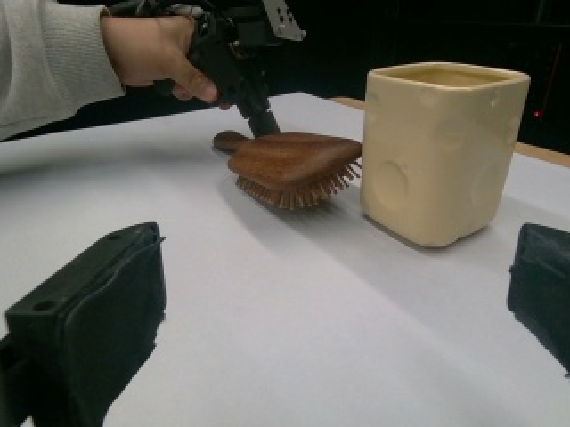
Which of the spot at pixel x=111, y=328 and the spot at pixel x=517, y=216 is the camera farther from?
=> The spot at pixel x=517, y=216
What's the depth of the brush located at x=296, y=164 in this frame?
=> About 0.288 meters
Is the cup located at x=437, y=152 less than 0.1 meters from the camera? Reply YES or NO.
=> NO
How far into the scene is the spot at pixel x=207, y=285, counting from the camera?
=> About 0.245 meters
